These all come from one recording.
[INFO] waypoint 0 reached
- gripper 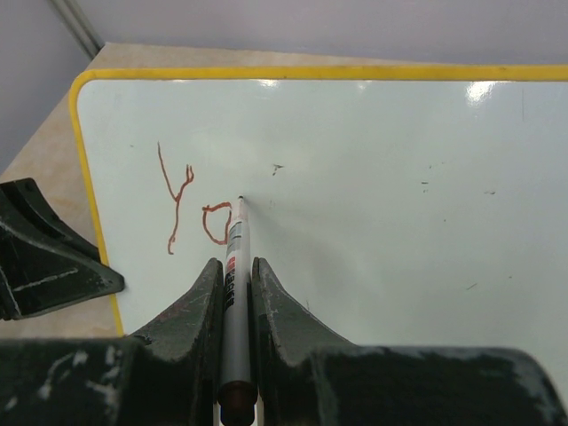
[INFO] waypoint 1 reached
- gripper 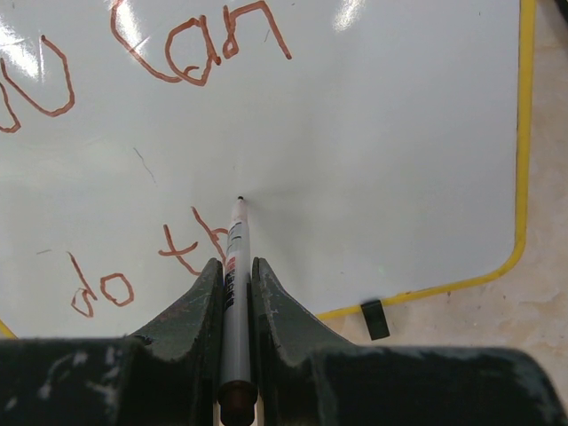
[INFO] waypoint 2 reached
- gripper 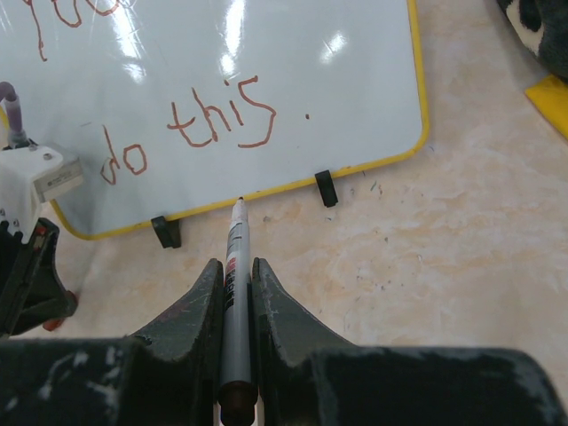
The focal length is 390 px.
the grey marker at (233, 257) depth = 0.149 metres.
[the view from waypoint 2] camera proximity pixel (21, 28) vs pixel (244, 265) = Pixel (244, 265).
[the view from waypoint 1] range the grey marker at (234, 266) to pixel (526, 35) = 0.168 metres.
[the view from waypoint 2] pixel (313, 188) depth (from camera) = 0.373 metres.
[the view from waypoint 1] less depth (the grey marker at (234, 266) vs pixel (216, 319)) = Pixel (216, 319).
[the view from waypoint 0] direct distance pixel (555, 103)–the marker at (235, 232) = 0.142 metres.
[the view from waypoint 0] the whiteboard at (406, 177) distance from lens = 0.192 metres.
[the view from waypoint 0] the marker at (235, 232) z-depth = 0.167 metres.
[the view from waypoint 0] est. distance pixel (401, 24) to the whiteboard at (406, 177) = 0.379 metres.
